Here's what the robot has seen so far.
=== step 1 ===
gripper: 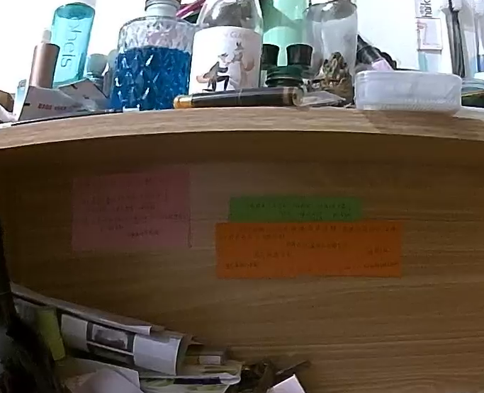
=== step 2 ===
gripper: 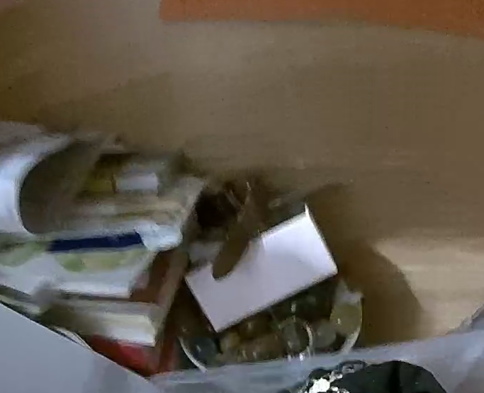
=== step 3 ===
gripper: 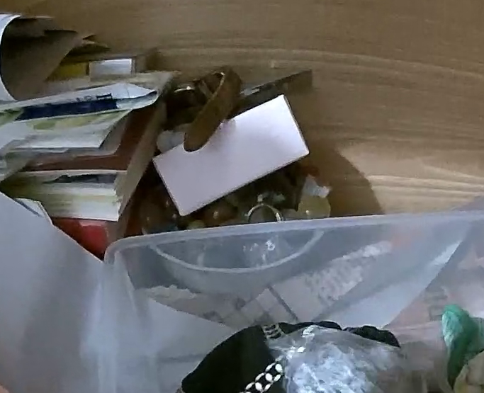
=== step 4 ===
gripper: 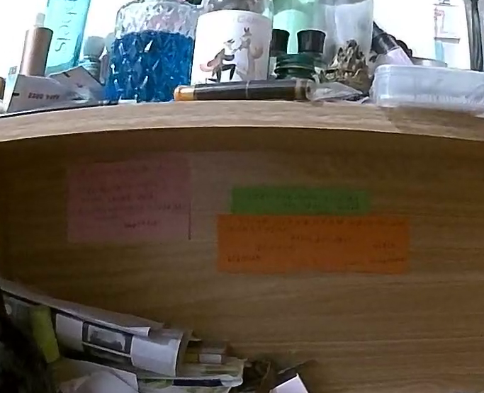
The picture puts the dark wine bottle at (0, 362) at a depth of 25.5 cm.
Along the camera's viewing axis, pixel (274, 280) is 45.9 cm out.
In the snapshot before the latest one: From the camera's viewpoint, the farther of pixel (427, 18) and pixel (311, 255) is pixel (427, 18).
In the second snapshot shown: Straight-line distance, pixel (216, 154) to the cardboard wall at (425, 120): 12.7 cm.
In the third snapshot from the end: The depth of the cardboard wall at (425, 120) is 24.5 cm.
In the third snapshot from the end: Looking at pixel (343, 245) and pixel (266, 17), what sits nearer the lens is pixel (266, 17).
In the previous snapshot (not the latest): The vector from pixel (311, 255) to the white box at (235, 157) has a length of 6.1 cm.
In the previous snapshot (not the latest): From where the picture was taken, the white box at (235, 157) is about 21.5 cm away.
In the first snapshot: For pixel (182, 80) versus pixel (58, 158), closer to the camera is pixel (182, 80).
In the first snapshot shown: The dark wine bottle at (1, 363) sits 26.7 cm from the camera.
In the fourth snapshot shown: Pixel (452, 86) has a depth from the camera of 20.8 cm.
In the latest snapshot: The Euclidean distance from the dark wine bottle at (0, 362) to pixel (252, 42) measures 26.7 cm.
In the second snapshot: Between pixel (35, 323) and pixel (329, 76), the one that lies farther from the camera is pixel (329, 76).
